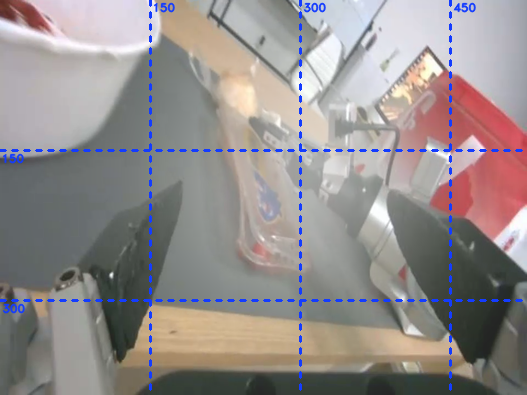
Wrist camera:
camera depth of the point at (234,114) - 41 cm
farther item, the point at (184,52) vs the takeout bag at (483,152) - the point at (184,52)
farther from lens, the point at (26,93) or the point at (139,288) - the point at (26,93)
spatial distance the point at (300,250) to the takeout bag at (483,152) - 30 cm
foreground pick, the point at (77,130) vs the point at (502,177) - the point at (77,130)
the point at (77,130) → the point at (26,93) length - 6 cm
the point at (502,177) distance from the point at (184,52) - 53 cm
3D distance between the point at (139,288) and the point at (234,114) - 34 cm
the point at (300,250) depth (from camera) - 32 cm
